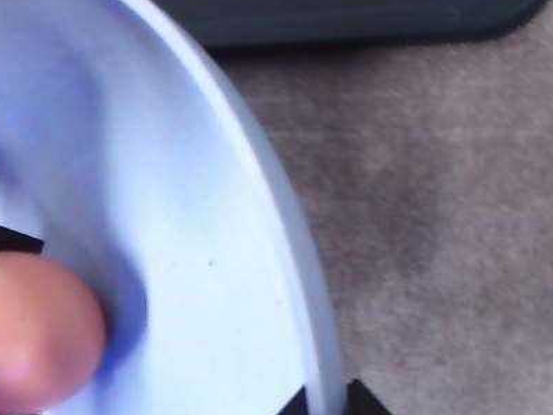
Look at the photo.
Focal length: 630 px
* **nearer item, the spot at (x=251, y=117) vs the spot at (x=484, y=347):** spot at (x=251, y=117)
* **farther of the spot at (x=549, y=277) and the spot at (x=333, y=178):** spot at (x=333, y=178)
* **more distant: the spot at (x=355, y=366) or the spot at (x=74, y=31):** spot at (x=355, y=366)
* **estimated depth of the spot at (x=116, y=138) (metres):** 0.17
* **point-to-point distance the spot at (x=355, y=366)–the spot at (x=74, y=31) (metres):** 0.13
